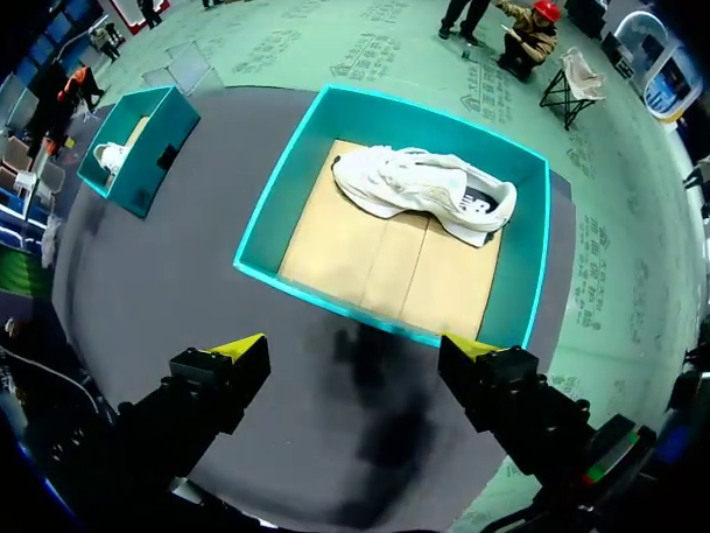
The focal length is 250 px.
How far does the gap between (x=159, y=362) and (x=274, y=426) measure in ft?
0.97

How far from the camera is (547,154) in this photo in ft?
4.04

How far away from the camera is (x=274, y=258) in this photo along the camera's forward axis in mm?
362

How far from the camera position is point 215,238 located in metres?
0.42

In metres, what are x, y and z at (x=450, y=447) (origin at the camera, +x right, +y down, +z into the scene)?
(0.178, 0.345, 0.348)

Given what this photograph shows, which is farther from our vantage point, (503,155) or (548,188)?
(503,155)

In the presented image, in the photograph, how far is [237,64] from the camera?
59.17 inches

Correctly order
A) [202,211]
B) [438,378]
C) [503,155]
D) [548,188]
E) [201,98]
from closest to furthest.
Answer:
[548,188], [503,155], [438,378], [202,211], [201,98]

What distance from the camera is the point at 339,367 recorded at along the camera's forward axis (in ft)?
1.25

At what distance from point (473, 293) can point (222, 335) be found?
448 millimetres

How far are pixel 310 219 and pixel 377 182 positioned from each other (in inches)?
5.35

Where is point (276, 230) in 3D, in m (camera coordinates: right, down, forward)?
(-0.111, -0.051, 0.338)

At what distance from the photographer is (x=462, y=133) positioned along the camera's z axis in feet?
0.99

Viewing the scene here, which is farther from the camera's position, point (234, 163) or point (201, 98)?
point (201, 98)

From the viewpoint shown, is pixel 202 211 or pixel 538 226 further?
pixel 202 211

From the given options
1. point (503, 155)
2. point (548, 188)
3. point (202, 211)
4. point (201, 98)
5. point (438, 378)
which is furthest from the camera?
point (201, 98)

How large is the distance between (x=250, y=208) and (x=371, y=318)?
12.53 inches

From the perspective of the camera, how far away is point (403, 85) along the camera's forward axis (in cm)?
134.3

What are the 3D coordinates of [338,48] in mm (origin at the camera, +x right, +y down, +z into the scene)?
(-134, -1779, 1438)

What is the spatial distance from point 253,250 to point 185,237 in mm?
266

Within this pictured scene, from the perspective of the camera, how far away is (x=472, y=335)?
370 mm

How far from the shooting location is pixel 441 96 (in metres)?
1.32

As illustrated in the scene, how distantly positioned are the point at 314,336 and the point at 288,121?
1.424 ft
